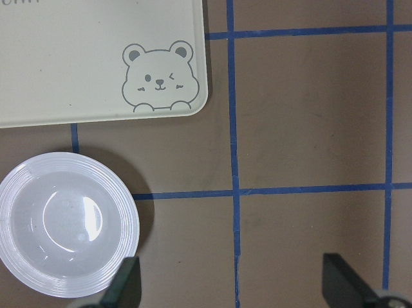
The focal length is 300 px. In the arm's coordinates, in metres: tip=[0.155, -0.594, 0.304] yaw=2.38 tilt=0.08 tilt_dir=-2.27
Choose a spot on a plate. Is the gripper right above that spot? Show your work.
Plate: pixel (64, 225)
Where the gripper would land: (217, 183)
Gap right in the picture ≈ -0.240 m
Gap up in the picture ≈ -0.059 m
Picture right, in the arm's axes = (cos(yaw), sin(yaw)) = (cos(2.38), sin(2.38)) = (-0.724, 0.690)
Picture up, in the arm's axes = (-sin(yaw), cos(yaw)) = (-0.690, -0.724)
Move = gap right × picture right + gap up × picture up = -0.240 × (-0.724, 0.690) + (-0.059) × (-0.690, -0.724) = (0.214, -0.123) m
New position = tip + move = (0.155, -0.594) + (0.214, -0.123) = (0.369, -0.717) m
Length of the move = √(0.214² + (-0.123)²) = 0.247 m
Lined up (within 0.02 m)? 0.247 ≥ 0.02, so no
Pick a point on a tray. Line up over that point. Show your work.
Tray: pixel (97, 58)
Where the gripper would land: (217, 183)
Gap right in the picture ≈ -0.174 m
Gap up in the picture ≈ 0.195 m
Picture right, in the arm's axes = (cos(yaw), sin(yaw)) = (cos(2.38), sin(2.38)) = (-0.724, 0.690)
Picture up, in the arm's axes = (-sin(yaw), cos(yaw)) = (-0.690, -0.724)
Move = gap right × picture right + gap up × picture up = -0.174 × (-0.724, 0.690) + 0.195 × (-0.690, -0.724) = (-0.009, -0.261) m
New position = tip + move = (0.155, -0.594) + (-0.009, -0.261) = (0.146, -0.855) m
Length of the move = √((-0.009)² + (-0.261)²) = 0.261 m
Lined up already (within 0.02 m)? 0.261 ≥ 0.02, so no
